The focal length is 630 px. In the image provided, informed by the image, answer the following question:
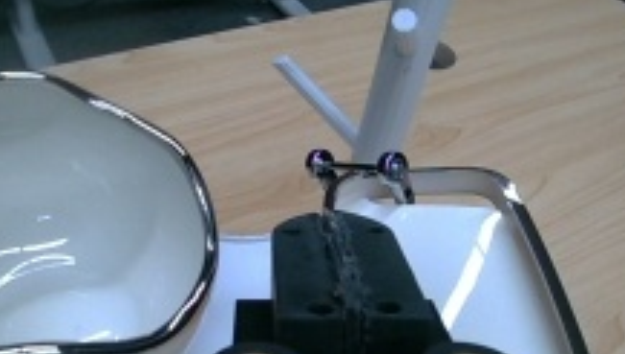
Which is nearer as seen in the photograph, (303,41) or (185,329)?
(185,329)

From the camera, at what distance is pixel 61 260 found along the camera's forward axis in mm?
263

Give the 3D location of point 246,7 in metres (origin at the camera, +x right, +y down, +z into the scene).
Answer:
(-0.199, -0.498, 1.884)

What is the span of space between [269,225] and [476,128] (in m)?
0.178

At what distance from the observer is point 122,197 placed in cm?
26.5

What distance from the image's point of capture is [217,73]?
447 millimetres

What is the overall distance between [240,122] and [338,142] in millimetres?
65

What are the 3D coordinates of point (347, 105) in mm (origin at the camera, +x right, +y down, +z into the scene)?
(23, -49, 440)

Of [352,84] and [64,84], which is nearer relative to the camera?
[64,84]

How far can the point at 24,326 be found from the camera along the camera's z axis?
0.249 m

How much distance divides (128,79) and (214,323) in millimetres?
218

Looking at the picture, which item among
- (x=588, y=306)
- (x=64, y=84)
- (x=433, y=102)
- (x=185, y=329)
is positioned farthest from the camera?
(x=433, y=102)

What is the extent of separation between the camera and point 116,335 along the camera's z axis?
0.260 metres

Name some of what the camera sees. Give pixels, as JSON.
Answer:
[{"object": "thin metal handle", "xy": [355, 168]}, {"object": "white post", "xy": [413, 21]}]

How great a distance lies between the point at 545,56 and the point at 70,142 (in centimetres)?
40.9

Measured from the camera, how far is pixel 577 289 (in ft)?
1.120

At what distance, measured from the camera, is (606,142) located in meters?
0.449

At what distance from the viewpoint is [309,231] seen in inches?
4.37
